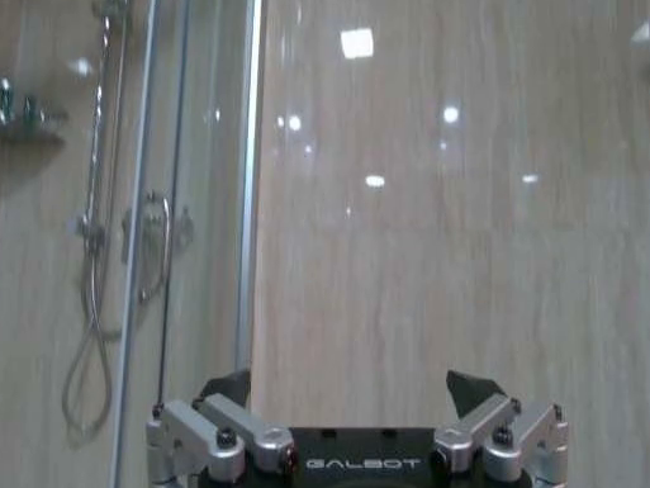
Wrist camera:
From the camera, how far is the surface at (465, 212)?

110.2cm

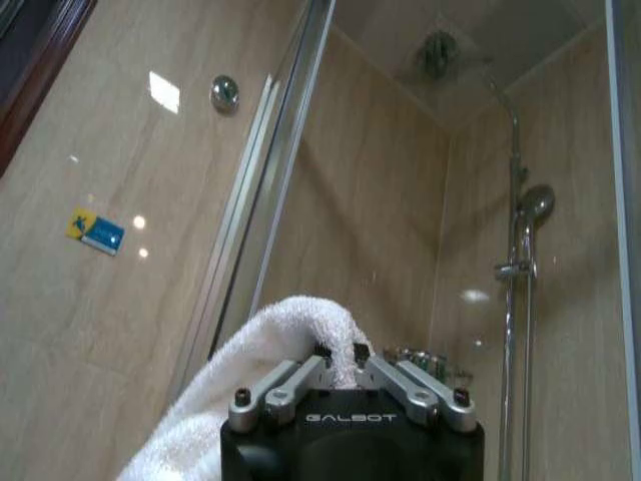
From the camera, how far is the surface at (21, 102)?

81.8cm

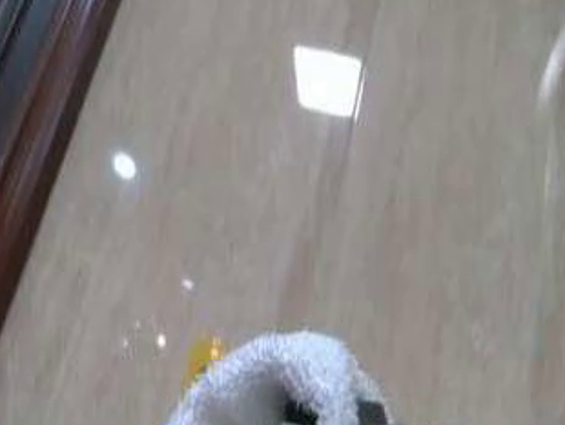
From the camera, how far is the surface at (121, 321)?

49.2cm

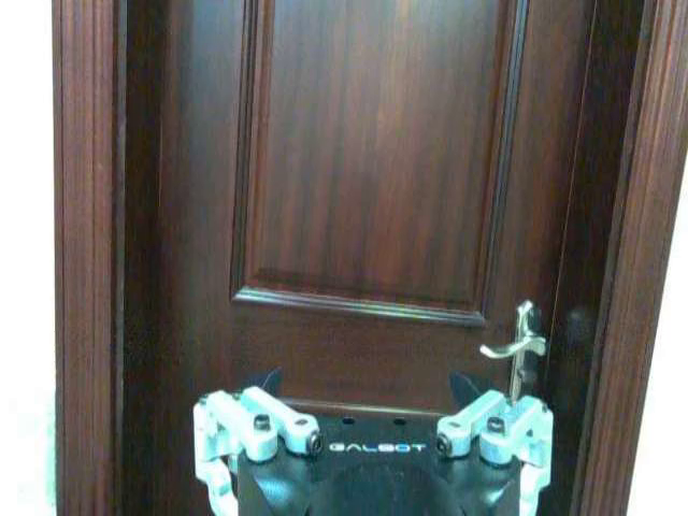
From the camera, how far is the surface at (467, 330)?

54.4cm

